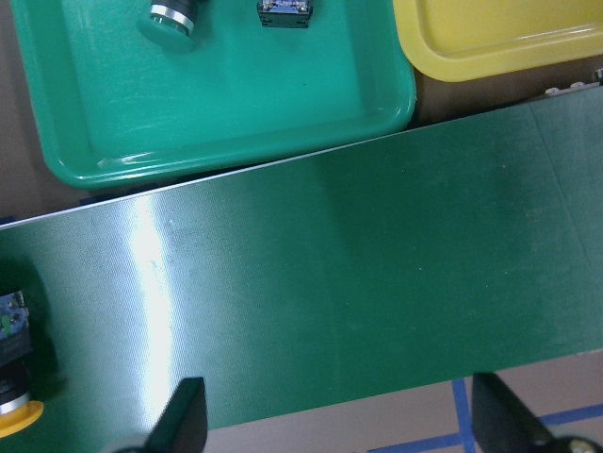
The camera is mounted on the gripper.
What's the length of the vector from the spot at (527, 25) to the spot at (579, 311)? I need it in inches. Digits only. 7.7
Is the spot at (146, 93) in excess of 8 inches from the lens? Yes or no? Yes
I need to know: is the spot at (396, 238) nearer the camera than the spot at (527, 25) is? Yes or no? Yes
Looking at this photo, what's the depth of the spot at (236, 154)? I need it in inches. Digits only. 11.5
